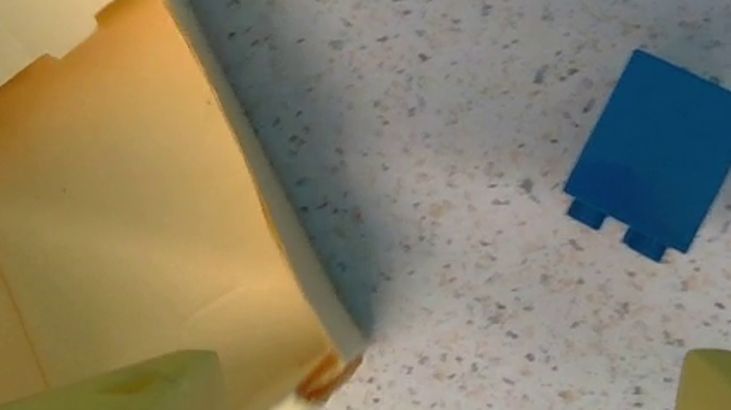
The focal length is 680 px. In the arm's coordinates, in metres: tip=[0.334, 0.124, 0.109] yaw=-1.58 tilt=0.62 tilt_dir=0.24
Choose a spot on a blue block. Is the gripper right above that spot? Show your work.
Blue block: at (654, 164)
Going straight down, the gripper lands at: (511, 304)
Offset right in the image ≈ 0.036 m
Offset up in the image ≈ 0.035 m
Image right, in the arm's axes = (cos(yaw), sin(yaw)) = (cos(-1.58), sin(-1.58)) = (-0.009, -1.000)
Image up, in the arm's axes = (-sin(yaw), cos(yaw)) = (1.000, -0.009)
Move = offset right × image right + offset up × image up = 0.036 × (-0.009, -1.000) + 0.035 × (1.000, -0.009) = (0.035, -0.036) m
New position = tip + move = (0.334, 0.124) + (0.035, -0.036) = (0.369, 0.088) m
Distance to move = √(0.035² + (-0.036)²) = 0.050 m
Lined up (within 0.02 m)? 0.050 ≥ 0.02, so no
